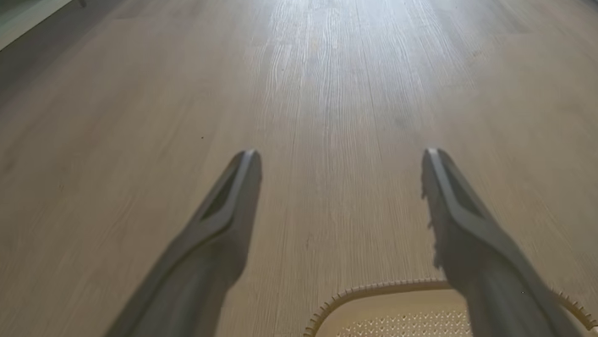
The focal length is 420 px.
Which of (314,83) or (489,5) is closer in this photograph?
(314,83)

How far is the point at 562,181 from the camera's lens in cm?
70.8

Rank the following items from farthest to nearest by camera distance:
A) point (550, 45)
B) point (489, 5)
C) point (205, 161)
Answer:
point (489, 5), point (550, 45), point (205, 161)

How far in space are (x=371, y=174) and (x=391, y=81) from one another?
327 millimetres

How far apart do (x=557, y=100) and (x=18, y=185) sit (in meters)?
1.152

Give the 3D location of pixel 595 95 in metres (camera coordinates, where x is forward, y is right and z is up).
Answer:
(0.877, 0.688, 0.165)

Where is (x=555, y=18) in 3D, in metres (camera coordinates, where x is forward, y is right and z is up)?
(1.177, 0.806, 0.469)

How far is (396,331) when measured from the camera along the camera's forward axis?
483 millimetres

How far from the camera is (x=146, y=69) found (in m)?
1.179

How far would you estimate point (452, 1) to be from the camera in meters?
1.337

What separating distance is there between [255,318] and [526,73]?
84.3 centimetres

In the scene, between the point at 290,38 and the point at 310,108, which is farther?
the point at 290,38

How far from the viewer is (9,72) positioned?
1.238 meters

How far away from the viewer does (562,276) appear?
58.3 cm

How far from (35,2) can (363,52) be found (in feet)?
2.901

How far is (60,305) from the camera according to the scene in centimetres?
68.2

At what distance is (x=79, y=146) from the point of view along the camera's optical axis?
955 millimetres

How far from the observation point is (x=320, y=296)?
24.53 inches

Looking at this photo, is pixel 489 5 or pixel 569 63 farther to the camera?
pixel 489 5

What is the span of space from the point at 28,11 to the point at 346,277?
105.4 cm

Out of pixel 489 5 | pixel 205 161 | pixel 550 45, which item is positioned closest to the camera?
pixel 205 161

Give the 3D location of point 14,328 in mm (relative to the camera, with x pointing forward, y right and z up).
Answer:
(665, -404, -225)

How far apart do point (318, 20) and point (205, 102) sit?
51.5 cm
